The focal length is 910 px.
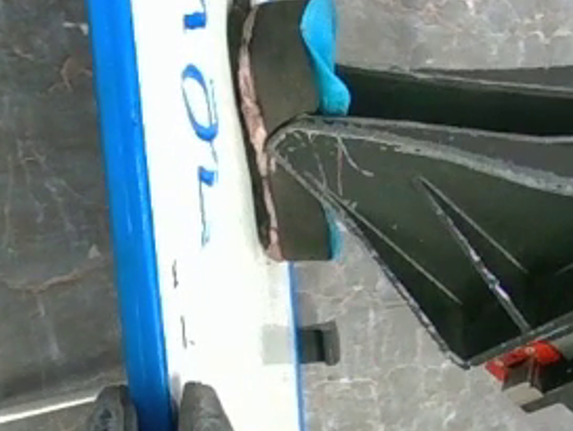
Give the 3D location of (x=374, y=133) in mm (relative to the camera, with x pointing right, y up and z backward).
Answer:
(20, 19, -223)

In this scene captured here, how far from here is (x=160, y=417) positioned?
127 millimetres

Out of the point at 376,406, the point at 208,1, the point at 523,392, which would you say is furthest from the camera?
the point at 376,406

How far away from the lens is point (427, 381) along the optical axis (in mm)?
429

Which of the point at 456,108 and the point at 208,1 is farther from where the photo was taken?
the point at 456,108

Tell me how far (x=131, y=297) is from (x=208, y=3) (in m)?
0.08

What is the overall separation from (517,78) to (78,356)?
164 millimetres

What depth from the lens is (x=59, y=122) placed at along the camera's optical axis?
29.4 centimetres

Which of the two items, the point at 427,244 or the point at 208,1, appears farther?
the point at 427,244

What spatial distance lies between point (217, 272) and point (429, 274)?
0.09 m

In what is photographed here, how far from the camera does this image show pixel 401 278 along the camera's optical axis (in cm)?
23.9

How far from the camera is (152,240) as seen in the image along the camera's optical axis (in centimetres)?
12.6

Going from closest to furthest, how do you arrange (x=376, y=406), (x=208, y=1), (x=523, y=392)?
(x=208, y=1) → (x=523, y=392) → (x=376, y=406)

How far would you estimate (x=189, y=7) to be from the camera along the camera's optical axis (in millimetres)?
162

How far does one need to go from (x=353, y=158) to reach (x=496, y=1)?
0.25 m

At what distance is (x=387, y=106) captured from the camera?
244mm

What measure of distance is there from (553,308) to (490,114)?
0.167 feet

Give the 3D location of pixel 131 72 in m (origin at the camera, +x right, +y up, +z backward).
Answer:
(-0.021, 0.019, -0.122)

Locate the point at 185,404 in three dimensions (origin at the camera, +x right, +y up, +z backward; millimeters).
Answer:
(-15, -27, -129)

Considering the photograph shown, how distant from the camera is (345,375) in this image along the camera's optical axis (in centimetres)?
39.2

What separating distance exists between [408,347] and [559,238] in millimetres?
202

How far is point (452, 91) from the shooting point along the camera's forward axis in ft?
0.79

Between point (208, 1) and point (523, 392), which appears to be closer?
point (208, 1)
